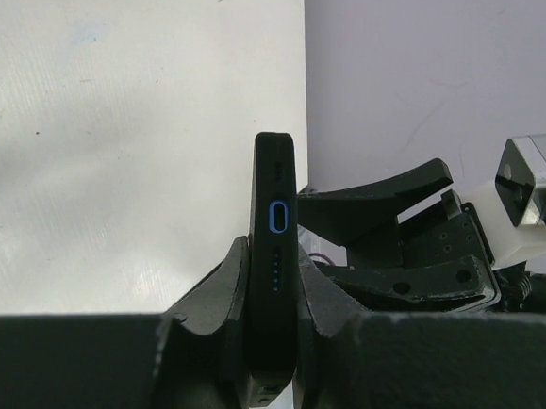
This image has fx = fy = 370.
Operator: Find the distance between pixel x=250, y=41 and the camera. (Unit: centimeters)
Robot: 54.5 cm.
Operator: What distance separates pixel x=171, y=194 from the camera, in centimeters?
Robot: 43.1 cm or so.
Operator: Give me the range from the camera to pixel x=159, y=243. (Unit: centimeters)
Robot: That's 42.2 cm.
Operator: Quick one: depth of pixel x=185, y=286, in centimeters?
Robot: It's roughly 47.7 cm from the lens.
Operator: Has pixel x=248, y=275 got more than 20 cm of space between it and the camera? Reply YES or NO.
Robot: NO
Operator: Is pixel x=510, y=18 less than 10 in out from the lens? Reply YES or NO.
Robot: NO
